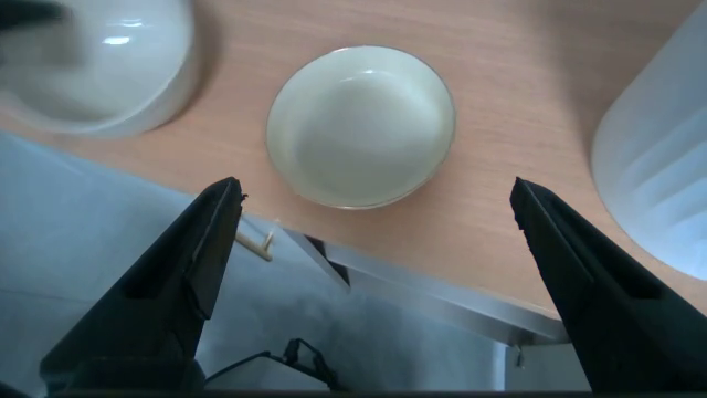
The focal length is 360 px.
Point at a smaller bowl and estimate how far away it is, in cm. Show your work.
Position in the image: (359, 137)
Edge pixels: (267, 127), (453, 127)
Apparent span = 453 − 267 = 186 px
True span ≈ 15.4 cm
Depth = focal length × true span / apparent span = 360 × 15.4 / 186 = 29.8 cm
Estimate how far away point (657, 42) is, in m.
0.32
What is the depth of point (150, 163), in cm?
31.8
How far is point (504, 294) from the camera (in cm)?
24.1
